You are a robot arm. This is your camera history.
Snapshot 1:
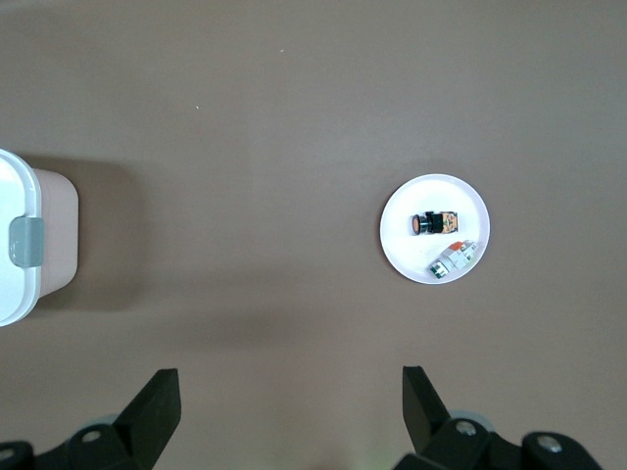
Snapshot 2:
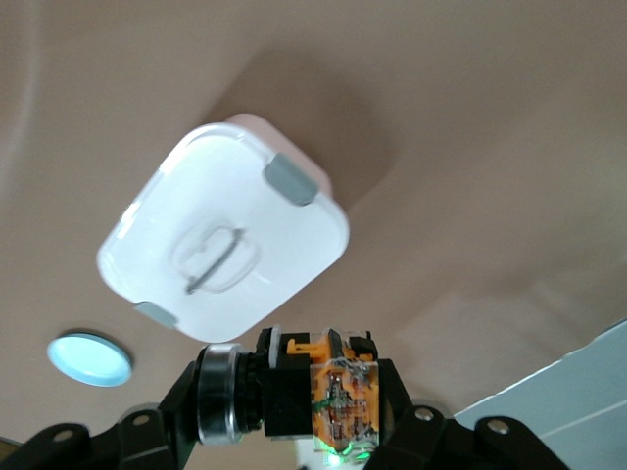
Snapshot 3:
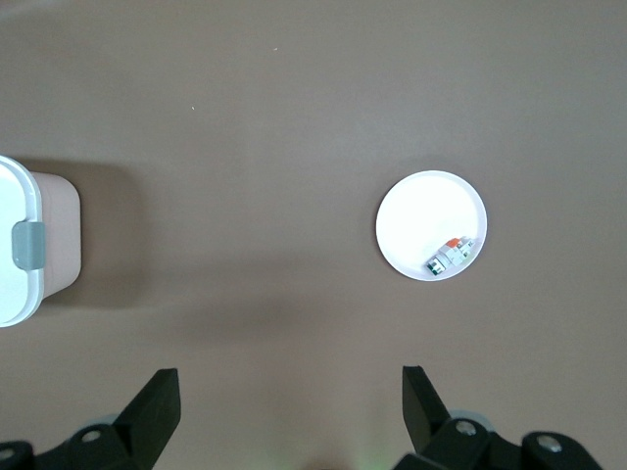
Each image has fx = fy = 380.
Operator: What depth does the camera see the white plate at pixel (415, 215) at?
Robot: 64.2cm.
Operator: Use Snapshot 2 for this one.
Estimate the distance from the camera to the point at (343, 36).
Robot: 48.4cm.
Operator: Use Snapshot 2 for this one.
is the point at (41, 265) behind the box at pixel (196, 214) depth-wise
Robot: Yep.
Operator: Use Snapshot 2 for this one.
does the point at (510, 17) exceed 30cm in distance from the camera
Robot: Yep.
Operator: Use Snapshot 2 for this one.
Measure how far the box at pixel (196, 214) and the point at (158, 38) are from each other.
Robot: 24.5cm.
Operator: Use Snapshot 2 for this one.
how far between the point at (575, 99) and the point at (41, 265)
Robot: 95.7cm.
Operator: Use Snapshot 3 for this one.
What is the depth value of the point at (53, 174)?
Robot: 64.7cm.
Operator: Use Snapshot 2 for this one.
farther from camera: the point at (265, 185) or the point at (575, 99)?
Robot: The point at (575, 99).
